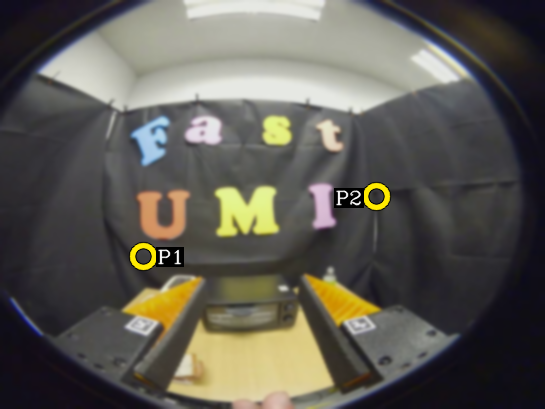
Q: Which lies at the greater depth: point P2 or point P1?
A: Point P2
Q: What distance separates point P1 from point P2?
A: Approximately 62 inches
